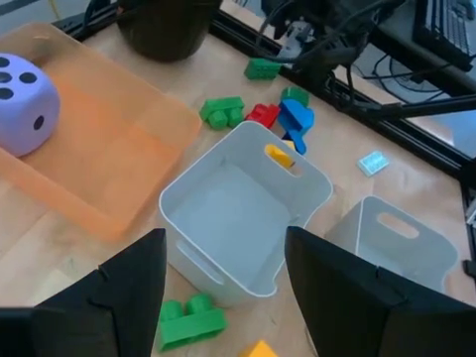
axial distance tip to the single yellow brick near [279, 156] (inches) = 12.5
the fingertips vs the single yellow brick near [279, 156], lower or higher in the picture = lower
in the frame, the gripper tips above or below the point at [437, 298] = above
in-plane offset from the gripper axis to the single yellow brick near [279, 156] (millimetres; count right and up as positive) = 101, -58
